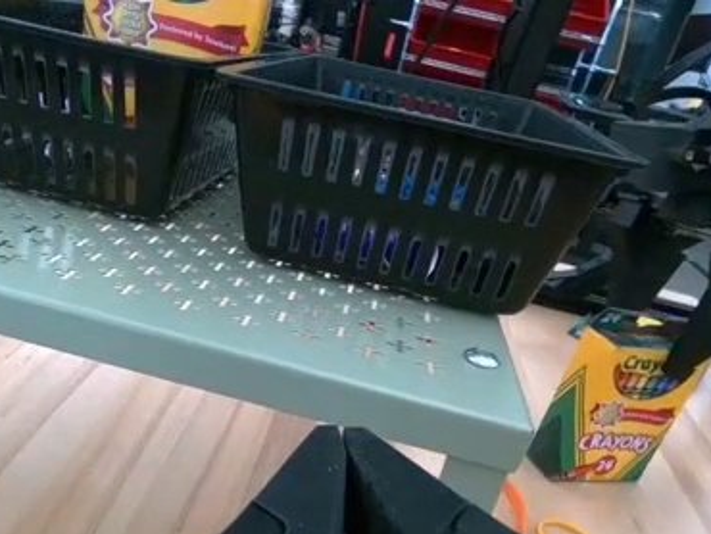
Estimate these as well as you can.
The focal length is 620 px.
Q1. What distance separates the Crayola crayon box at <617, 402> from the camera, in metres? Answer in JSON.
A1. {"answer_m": 0.362}

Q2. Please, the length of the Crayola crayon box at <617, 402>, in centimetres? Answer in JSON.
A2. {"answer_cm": 10.8}

